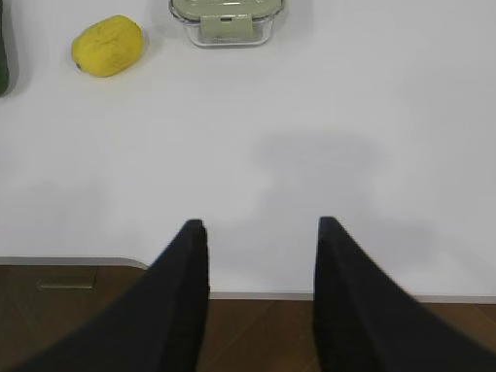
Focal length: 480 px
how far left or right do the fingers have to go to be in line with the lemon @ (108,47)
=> Left by 12.8 cm
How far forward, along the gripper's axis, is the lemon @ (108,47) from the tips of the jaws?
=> Around 33.5 cm
